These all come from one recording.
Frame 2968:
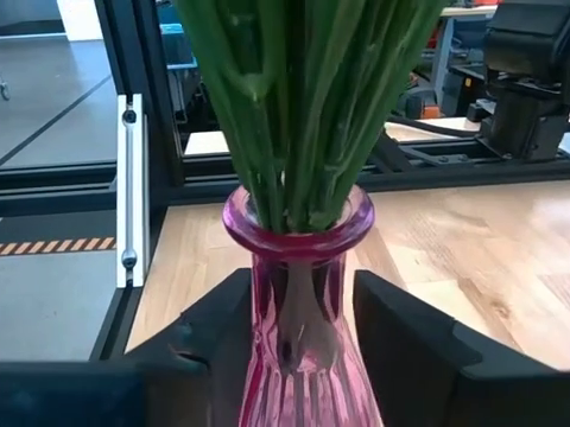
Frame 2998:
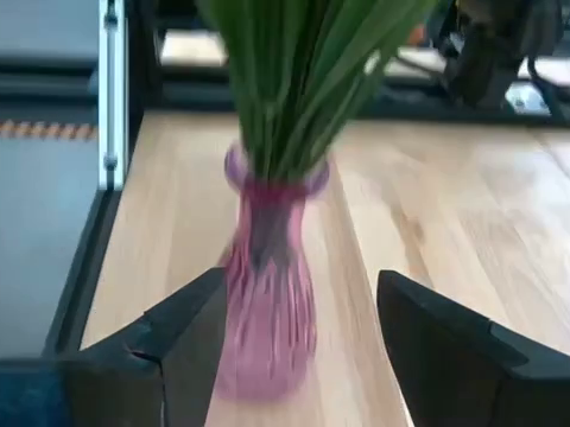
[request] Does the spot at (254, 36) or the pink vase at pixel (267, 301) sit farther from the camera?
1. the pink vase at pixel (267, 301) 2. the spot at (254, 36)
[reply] 1. the pink vase at pixel (267, 301)
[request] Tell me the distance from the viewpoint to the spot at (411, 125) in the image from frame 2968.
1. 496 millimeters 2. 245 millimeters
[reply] 1. 496 millimeters
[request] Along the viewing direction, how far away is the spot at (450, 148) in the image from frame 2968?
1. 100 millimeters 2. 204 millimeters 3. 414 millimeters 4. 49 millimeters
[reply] 3. 414 millimeters
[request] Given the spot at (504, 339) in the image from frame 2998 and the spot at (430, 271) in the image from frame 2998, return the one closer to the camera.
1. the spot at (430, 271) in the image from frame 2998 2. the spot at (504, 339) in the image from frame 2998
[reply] 2. the spot at (504, 339) in the image from frame 2998
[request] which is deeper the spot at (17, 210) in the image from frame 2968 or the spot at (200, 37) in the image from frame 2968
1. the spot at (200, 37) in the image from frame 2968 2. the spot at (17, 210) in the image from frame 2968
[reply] 2. the spot at (17, 210) in the image from frame 2968
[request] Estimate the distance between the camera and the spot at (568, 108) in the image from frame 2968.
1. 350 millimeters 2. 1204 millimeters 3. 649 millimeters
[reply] 1. 350 millimeters
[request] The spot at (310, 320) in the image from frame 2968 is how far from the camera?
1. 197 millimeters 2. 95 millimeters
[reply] 2. 95 millimeters
